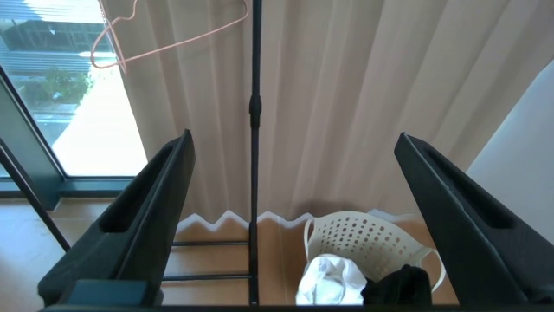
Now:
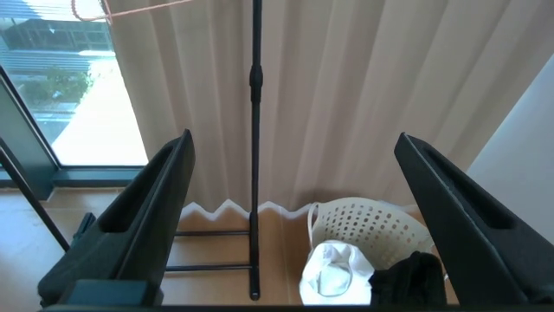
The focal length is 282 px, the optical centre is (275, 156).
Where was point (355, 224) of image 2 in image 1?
[350, 235]
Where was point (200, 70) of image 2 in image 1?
[201, 84]
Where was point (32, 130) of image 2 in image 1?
[33, 132]
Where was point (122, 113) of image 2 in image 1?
[122, 118]
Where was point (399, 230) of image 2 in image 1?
[391, 242]
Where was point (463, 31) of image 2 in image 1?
[465, 53]
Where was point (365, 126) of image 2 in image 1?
[364, 141]
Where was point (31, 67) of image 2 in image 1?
[32, 70]
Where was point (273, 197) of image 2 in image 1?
[272, 207]
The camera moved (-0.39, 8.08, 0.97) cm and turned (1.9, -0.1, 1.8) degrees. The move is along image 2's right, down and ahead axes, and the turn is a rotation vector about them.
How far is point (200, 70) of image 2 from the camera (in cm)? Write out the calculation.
Match in image 1: (201, 84)
Lens distortion: small
Without the rotation = (201, 84) rotated by (-1.9, 0.1, -1.8) degrees = (200, 96)
Shift in y = 96 - 70 = 26 px
Pixels from centre = 96 - 156 = -60 px
Depth = (focal length * move down - pixels from centre * move ahead) / shift = (282 * 8.08 - (-60) * 0.97) / 26 = (2278.56 - (-58.2)) / 26 = 2336.76 / 26 = 89.9 cm
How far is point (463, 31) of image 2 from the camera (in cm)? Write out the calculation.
Match in image 1: (465, 53)
Lens distortion: small
Without the rotation = (465, 53) rotated by (-1.9, 0.1, -1.8) degrees = (460, 58)
Shift in y = 58 - 31 = 27 px
Pixels from centre = 58 - 156 = -98 px
Depth = (focal length * move down - pixels from centre * move ahead) / shift = (282 * 8.08 - (-98) * 0.97) / 27 = (2278.56 - (-95.06)) / 27 = 2373.62 / 27 = 87.9 cm
